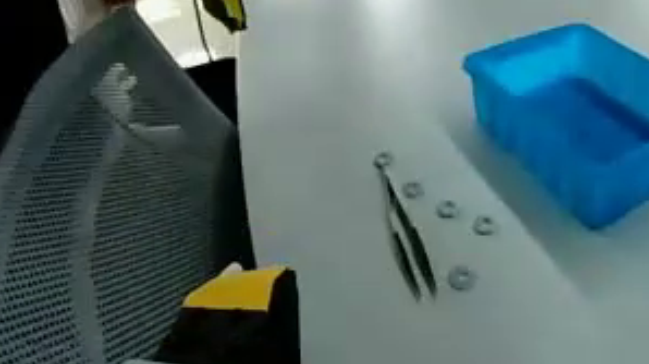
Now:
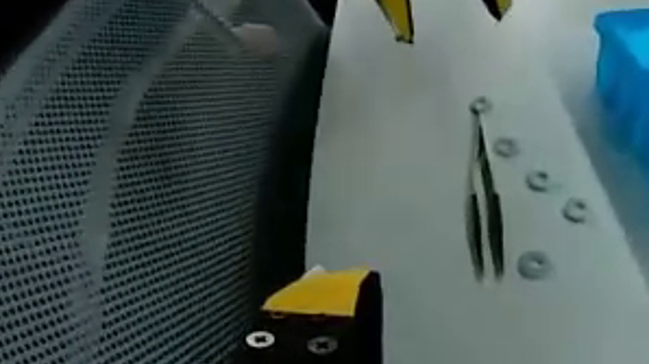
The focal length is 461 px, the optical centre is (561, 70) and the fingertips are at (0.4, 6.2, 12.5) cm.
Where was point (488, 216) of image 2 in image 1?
[411, 248]
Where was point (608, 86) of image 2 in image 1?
[487, 117]
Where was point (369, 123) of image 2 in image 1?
[288, 193]
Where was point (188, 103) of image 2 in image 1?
[135, 210]
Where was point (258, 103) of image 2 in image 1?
[191, 201]
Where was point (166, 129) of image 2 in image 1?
[123, 235]
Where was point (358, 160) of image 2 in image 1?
[290, 229]
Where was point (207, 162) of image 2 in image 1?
[165, 259]
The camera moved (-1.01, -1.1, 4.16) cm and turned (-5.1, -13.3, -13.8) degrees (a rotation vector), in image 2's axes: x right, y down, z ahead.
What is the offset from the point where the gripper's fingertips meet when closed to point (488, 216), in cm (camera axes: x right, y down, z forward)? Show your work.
Match in image 1: (411, 248)
Lens distortion: too large to triangulate
Depth by eye ≈ 23.7 cm
Right of the camera ≈ -3.9 cm
Down from the camera ≈ 7.8 cm
From the fingertips = (right, down, depth) − fingertips = (-3.9, 7.8, 23.7) − (0.4, 6.2, 12.5) = (-4.3, 1.6, 11.2) cm
Between the fingers? no
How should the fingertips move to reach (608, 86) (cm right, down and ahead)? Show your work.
Match in image 1: (487, 117)
Lens distortion: too large to triangulate
Depth by eye ≈ 31.3 cm
Right of the camera = (x − centre x) × depth / focal length = (608 − 561) × 31.3 / 461 = 3.2 cm
Down from the camera = (y − centre y) × depth / focal length = (86 − 70) × 31.3 / 461 = 1.1 cm
From the fingertips = (right, down, depth) − fingertips = (3.2, 1.1, 31.3) − (0.4, 6.2, 12.5) = (2.8, -5.1, 18.8) cm
Between the fingers? no
